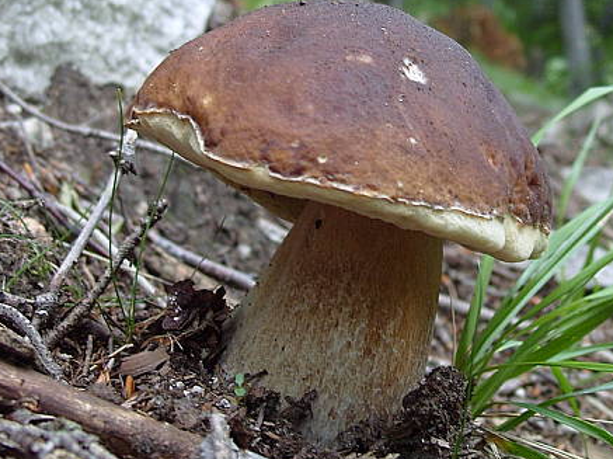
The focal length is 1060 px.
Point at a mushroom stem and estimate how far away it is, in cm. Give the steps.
Position in the image: (340, 316)
Edges: (303, 431), (393, 226)
Apparent size = sqrt((393 - 303)**2 + (431 - 226)**2) = 224 px
True size ~ 6.4 cm
Depth = focal length * true size / apparent size = 1060 * 6.4 / 224 = 30.3 cm
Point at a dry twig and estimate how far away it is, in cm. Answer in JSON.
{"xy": [66, 125], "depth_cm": 39.7}
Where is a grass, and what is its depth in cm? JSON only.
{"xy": [581, 310], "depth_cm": 31.8}
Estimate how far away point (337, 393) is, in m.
0.300
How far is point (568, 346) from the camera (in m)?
0.317
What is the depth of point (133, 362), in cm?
29.9
